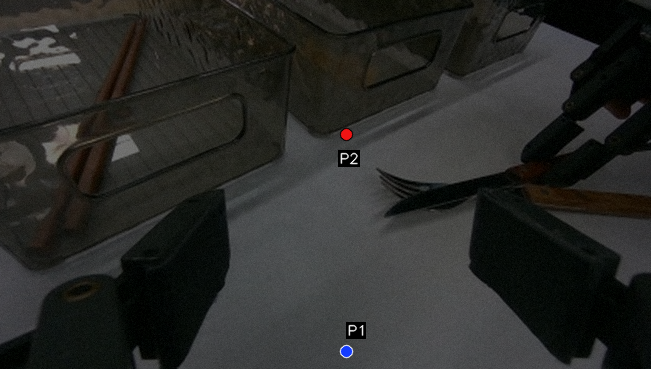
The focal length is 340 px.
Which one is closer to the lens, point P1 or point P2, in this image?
Point P1
